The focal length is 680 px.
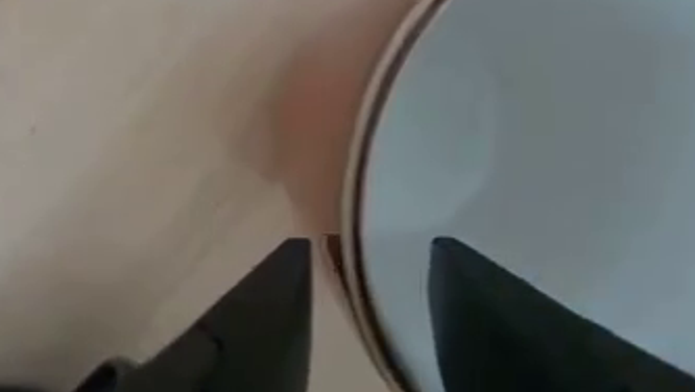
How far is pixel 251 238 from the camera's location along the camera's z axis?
0.211m

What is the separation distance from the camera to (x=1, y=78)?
7.10 inches

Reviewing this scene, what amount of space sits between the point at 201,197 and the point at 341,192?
0.144 ft

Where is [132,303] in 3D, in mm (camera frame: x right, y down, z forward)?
(-65, 32, 205)

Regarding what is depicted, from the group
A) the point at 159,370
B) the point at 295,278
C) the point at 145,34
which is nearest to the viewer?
the point at 159,370

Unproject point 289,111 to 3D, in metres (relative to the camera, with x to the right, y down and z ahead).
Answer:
(-0.018, -0.026, 0.205)

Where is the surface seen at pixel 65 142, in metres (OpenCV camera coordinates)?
(-0.081, -0.015, 0.189)

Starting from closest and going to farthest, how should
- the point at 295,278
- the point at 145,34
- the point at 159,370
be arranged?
the point at 159,370
the point at 295,278
the point at 145,34

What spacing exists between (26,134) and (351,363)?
125 millimetres

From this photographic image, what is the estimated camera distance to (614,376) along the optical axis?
66mm

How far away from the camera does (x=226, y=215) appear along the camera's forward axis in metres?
0.207

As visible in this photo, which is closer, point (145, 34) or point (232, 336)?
point (232, 336)

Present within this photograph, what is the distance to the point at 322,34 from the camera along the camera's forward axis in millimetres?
203

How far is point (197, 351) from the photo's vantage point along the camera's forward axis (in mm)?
68

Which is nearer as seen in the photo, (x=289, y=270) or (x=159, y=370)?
(x=159, y=370)

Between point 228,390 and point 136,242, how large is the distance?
0.489 feet

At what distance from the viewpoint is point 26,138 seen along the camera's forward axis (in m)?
0.186

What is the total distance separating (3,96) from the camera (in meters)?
0.181

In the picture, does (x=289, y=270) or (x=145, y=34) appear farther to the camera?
(x=145, y=34)

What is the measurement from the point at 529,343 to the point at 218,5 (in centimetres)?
15.0

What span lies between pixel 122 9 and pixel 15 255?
77 millimetres

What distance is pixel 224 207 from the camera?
0.206m

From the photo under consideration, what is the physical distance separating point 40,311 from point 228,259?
57 millimetres
